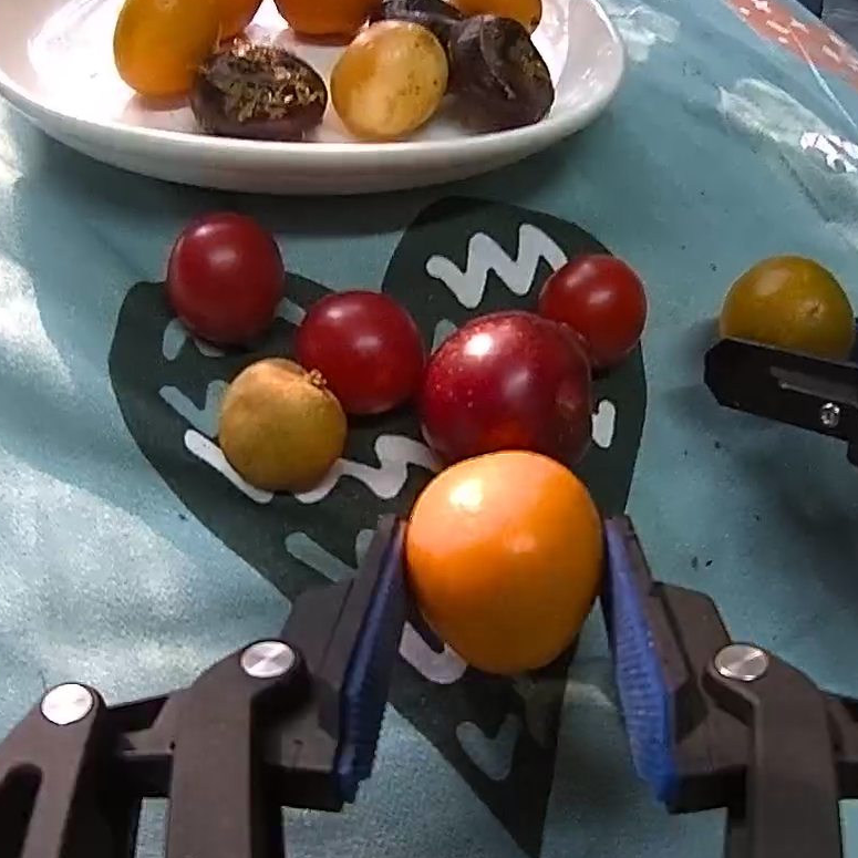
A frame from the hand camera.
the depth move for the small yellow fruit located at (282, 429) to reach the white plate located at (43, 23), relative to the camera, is farther
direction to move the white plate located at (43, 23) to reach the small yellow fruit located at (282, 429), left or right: right
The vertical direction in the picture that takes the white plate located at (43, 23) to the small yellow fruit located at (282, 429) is down.
